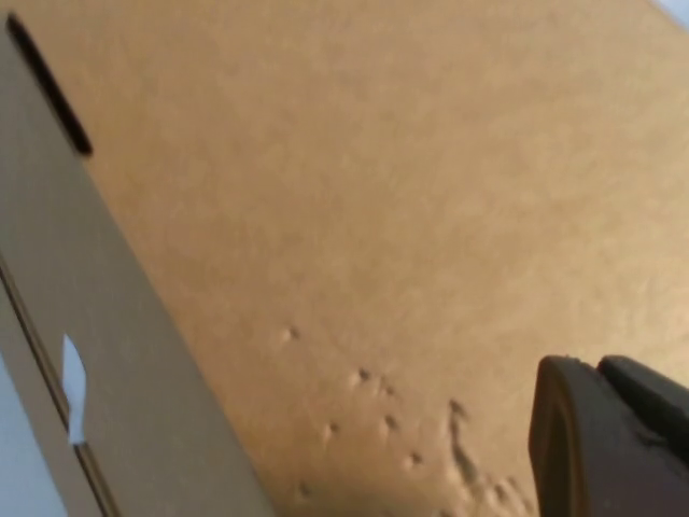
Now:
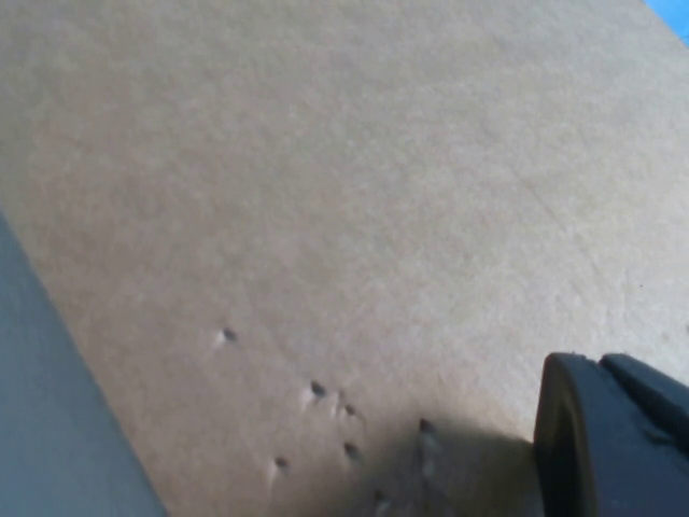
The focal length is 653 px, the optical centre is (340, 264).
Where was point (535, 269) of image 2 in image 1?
[559, 279]
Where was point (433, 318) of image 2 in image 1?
[463, 320]
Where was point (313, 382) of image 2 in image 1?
[360, 370]
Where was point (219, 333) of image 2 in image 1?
[286, 332]
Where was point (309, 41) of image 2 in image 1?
[360, 100]
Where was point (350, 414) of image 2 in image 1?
[390, 394]
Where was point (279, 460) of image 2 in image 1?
[332, 425]
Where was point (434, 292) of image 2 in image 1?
[464, 299]
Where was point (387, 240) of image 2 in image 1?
[423, 258]
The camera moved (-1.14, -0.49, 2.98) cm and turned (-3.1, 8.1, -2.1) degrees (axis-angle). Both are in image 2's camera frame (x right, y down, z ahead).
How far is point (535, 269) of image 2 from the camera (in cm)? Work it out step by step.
In image 1: (559, 279)
Lens distortion: small
Without the rotation = (559, 279) rotated by (3.1, -8.1, 2.1) degrees = (460, 250)
Shift in x = 460 - 535 = -75 px
Pixels from centre = 460 - 340 = 120 px
Depth = (focal length · move right - pixels from centre · move ahead) / shift = (653 · (-1.14) - 120 · 2.98) / (-75) = (-744.42 - 357.6) / (-75) = -1102.02 / (-75) = 14.7 cm
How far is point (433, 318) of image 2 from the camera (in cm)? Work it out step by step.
In image 1: (463, 320)
Lens distortion: small
Without the rotation = (463, 320) rotated by (3.1, -8.1, 2.1) degrees = (368, 287)
Shift in x = 368 - 433 = -65 px
Pixels from centre = 368 - 340 = 28 px
Depth = (focal length · move right - pixels from centre · move ahead) / shift = (653 · (-1.14) - 28 · 2.98) / (-65) = (-744.42 - 83.44) / (-65) = -827.86 / (-65) = 12.7 cm
